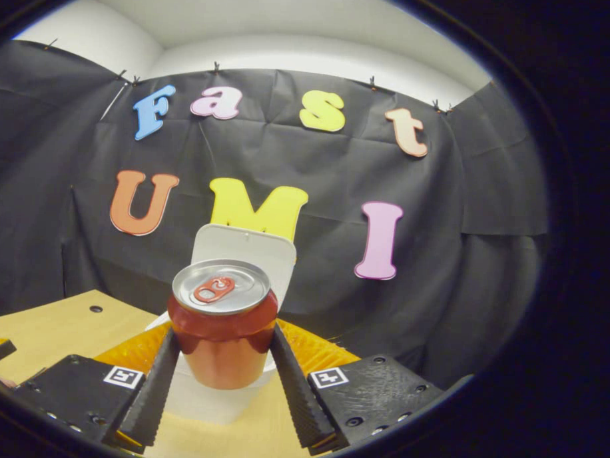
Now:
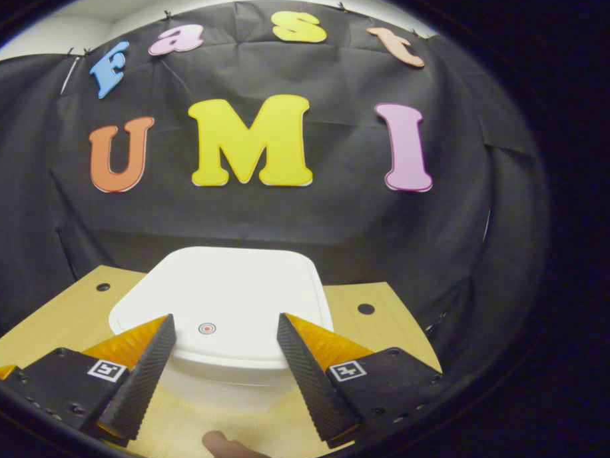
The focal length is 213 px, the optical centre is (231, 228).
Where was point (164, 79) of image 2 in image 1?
[197, 142]
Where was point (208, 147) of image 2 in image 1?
[218, 219]
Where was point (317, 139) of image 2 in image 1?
[308, 229]
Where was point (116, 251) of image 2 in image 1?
[113, 282]
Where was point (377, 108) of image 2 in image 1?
[364, 206]
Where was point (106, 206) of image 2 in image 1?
[117, 241]
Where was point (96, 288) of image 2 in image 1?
[89, 308]
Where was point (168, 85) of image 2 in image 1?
[198, 149]
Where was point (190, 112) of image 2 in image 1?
[211, 185]
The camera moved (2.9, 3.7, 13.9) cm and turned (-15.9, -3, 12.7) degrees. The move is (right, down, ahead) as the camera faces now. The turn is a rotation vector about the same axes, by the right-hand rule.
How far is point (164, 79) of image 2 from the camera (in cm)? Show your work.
Match in image 1: (197, 142)
Lens distortion: too large to triangulate
Depth by eye ≈ 55.7 cm
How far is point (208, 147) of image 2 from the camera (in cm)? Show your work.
Match in image 1: (218, 219)
Lens distortion: too large to triangulate
Depth by eye ≈ 59.3 cm
